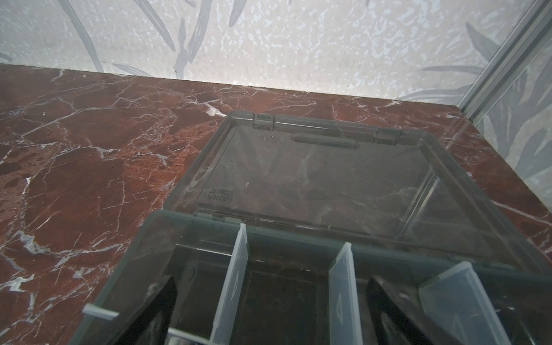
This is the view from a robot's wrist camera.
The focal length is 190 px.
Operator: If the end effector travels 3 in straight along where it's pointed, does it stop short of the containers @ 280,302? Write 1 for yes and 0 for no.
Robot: 0
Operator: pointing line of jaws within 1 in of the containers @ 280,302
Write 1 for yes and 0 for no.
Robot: 0
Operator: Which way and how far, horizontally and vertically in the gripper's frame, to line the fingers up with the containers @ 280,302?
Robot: right: 0.3 in, down: 2.5 in
